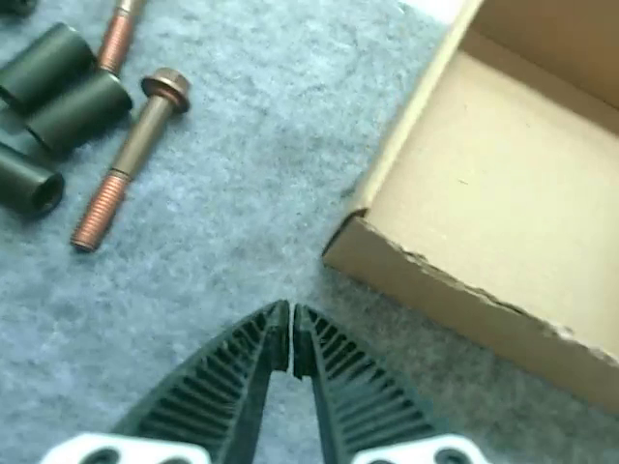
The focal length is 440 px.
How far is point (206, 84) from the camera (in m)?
0.186
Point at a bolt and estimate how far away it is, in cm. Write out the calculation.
Position in the image: (166, 87)
Edge pixels: (96, 248), (176, 70)
Size in the image = √((176 - 96)² + (248 - 70)²) = 195 px
Physical size ≈ 7.3 cm
Distance from the camera = focal length · physical size / size in the image = 440 · 7.3 / 195 = 16.5 cm
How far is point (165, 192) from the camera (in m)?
0.166
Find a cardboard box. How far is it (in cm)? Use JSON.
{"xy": [482, 221], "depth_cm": 18.9}
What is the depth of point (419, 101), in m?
0.139
